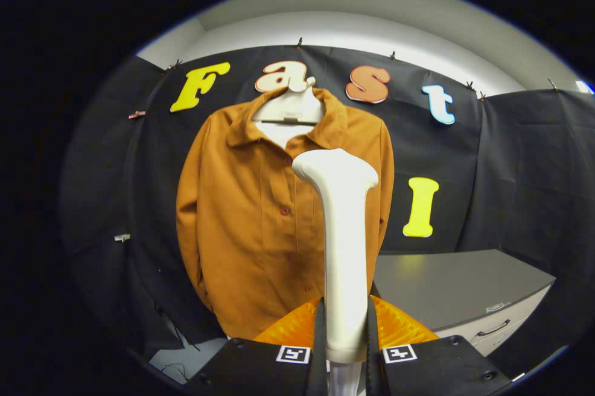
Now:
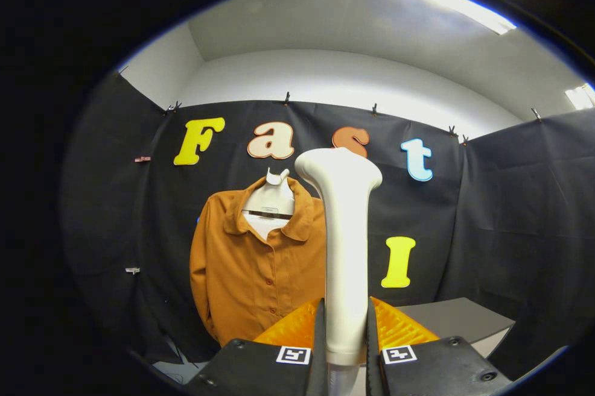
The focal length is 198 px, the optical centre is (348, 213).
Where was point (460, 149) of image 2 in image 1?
[479, 104]
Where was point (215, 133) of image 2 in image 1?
[219, 76]
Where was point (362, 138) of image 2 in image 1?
[383, 76]
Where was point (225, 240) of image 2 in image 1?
[227, 157]
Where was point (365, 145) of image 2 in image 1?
[386, 83]
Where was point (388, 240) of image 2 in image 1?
[411, 181]
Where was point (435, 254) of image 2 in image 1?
[458, 201]
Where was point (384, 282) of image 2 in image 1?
[406, 230]
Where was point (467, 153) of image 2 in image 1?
[486, 108]
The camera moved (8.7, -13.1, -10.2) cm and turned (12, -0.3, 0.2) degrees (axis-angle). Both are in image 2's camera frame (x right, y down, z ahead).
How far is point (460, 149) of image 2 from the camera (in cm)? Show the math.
In image 1: (479, 104)
Lens distortion: too large to triangulate
Depth by eye ≈ 108.4 cm
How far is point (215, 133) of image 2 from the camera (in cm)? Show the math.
In image 1: (219, 76)
Lens distortion: too large to triangulate
Depth by eye ≈ 77.8 cm
